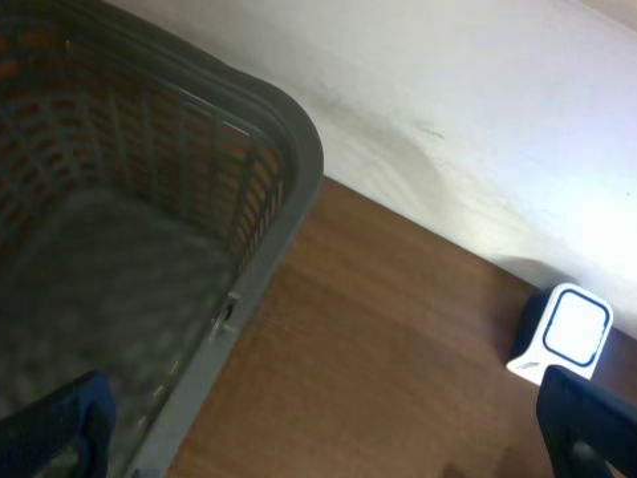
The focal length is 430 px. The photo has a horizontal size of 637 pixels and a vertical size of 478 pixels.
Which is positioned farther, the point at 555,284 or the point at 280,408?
the point at 555,284

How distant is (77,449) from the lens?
0.275 ft

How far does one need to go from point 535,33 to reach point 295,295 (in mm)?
385

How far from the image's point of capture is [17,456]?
0.068 meters

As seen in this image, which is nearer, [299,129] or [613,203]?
[299,129]

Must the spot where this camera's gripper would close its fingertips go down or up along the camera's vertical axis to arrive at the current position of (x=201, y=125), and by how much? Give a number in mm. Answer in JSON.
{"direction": "up", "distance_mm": 130}

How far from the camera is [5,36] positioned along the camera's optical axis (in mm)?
344

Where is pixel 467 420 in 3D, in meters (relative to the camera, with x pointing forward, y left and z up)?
(0.542, -0.191, -0.232)

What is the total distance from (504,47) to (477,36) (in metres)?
0.026

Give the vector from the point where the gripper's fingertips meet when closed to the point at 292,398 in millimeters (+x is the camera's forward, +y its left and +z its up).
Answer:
(414, 32, -155)

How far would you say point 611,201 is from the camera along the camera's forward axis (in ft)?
1.520

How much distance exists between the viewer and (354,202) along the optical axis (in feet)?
2.093

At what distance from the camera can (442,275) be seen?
62.0 cm

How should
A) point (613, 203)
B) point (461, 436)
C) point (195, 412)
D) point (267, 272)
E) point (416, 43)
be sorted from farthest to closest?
1. point (461, 436)
2. point (613, 203)
3. point (416, 43)
4. point (267, 272)
5. point (195, 412)

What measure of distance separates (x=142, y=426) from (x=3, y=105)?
1.078ft

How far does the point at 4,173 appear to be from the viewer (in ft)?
1.381

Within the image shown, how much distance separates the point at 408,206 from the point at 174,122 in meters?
0.356

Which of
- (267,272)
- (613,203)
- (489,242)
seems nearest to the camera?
(267,272)

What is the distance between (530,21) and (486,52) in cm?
4.5

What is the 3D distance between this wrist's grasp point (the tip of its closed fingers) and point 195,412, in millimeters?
173

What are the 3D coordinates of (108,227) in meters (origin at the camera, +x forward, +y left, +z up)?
(0.515, 0.249, 0.013)

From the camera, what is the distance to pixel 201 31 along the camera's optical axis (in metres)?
0.523

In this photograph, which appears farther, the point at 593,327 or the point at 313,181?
the point at 593,327

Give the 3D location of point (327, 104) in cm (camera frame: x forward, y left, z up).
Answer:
(53.0, -1.1, 16.5)

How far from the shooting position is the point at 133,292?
1.616ft

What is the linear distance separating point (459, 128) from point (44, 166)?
0.451 meters

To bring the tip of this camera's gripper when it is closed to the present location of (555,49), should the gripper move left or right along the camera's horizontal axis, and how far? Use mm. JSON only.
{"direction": "right", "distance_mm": 200}
